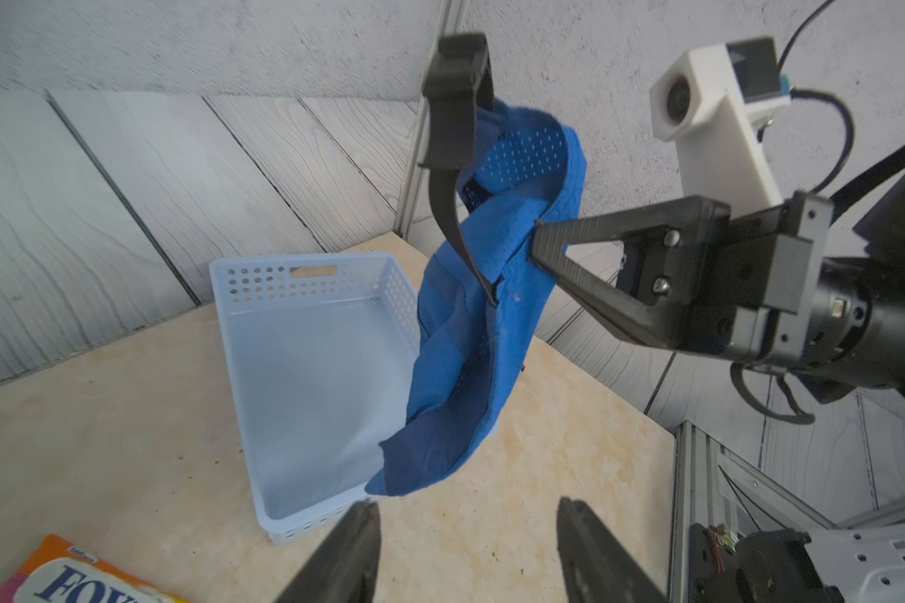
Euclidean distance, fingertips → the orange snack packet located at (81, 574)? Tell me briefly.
It's 13.7 inches.

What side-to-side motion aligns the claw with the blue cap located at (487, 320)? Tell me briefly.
Maybe 0.5 inches right.

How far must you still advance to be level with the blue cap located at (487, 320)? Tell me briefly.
Around 3.0 inches forward.

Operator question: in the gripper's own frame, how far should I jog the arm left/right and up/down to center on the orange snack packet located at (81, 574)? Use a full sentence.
It's 11.1 inches left and 7.3 inches down in the gripper's frame.

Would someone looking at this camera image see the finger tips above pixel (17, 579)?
Yes.

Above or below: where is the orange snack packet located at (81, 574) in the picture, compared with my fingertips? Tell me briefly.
The orange snack packet located at (81, 574) appears below the fingertips in the picture.

